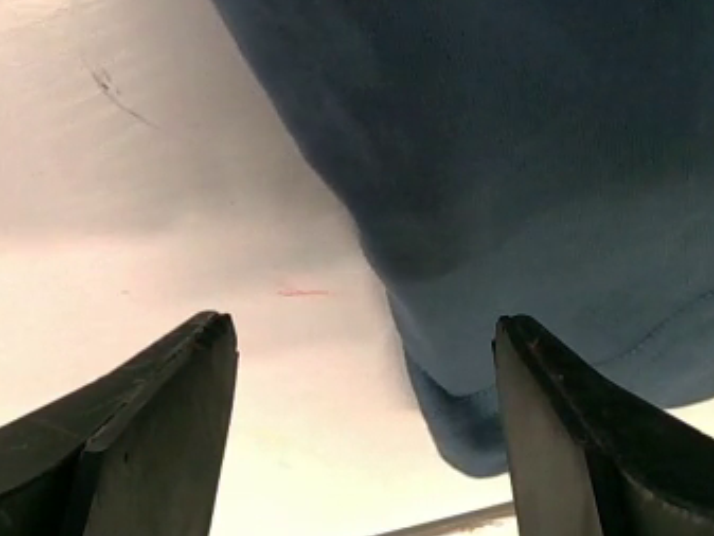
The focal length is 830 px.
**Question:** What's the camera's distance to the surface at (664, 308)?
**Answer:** roughly 19.2 centimetres

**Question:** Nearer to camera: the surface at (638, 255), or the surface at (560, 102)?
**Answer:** the surface at (560, 102)

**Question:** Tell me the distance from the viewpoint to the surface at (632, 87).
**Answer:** roughly 14.2 centimetres

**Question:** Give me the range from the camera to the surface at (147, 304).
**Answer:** roughly 18.5 centimetres

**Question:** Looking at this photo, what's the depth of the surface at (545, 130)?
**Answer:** roughly 14.7 centimetres

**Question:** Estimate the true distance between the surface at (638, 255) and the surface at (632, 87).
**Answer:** roughly 4.6 centimetres

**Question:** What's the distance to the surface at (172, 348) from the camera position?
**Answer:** roughly 12.2 centimetres

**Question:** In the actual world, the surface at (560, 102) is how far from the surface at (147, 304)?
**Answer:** roughly 9.9 centimetres

